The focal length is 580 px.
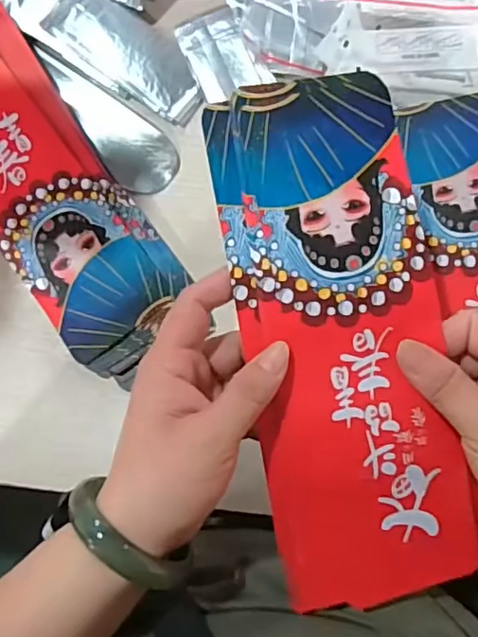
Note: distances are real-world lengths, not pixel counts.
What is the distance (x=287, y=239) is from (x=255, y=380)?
0.072 m

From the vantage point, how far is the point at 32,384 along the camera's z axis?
0.402 metres

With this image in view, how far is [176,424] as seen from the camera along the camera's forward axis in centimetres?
27.3

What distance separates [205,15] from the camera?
0.426 metres

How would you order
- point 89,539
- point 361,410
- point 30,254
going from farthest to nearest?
1. point 30,254
2. point 361,410
3. point 89,539

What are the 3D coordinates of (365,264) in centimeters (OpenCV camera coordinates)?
(6.5, -2.8, 29.3)

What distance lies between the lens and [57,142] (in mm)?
398

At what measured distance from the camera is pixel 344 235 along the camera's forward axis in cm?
29.2

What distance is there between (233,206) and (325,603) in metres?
0.220

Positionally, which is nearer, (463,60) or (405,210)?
(405,210)

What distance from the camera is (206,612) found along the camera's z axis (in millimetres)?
323

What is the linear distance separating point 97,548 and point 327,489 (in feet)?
0.392

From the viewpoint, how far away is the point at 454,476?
318 mm

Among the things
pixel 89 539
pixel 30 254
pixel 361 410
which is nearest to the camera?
pixel 89 539

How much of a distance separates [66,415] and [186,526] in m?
0.166

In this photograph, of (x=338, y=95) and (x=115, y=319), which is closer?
(x=338, y=95)

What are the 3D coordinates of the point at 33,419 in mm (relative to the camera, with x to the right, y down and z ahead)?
(-140, 68, 403)

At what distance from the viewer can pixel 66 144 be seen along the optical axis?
1.310 ft

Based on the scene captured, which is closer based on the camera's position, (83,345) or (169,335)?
(169,335)

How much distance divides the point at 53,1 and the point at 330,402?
355mm

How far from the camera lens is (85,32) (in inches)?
16.48

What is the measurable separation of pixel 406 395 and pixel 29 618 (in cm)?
21.3

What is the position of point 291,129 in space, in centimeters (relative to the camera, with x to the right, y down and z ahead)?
(2.7, -9.7, 29.2)
